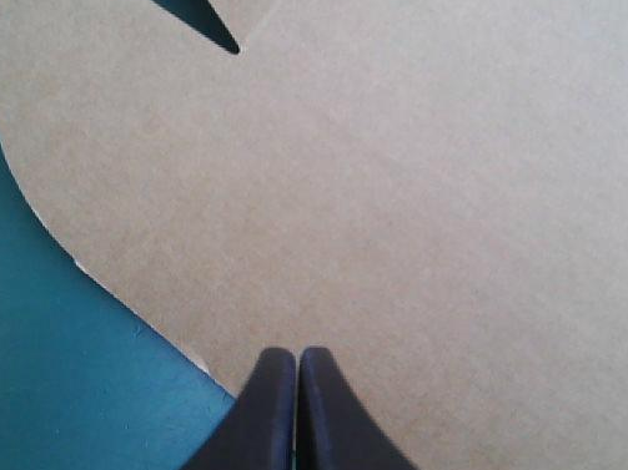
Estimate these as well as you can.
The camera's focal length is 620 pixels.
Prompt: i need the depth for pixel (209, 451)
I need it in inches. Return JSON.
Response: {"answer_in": 3.2}

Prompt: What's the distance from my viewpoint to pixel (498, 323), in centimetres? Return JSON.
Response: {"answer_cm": 22.3}

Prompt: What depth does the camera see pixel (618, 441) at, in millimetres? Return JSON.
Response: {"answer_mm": 214}

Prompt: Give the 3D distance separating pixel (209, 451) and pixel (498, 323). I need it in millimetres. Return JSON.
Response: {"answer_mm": 162}

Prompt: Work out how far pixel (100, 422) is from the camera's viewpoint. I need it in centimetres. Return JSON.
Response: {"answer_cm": 21.3}

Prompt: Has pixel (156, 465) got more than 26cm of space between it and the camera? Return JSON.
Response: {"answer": false}

